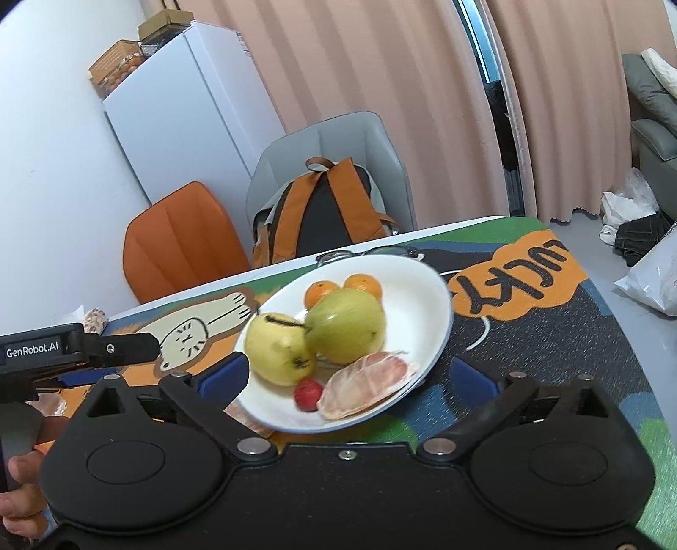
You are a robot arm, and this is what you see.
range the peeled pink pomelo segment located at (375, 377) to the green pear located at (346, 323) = 1.7 in
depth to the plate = 11.2 in
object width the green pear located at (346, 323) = 2.5 in
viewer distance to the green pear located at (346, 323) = 8.9 in
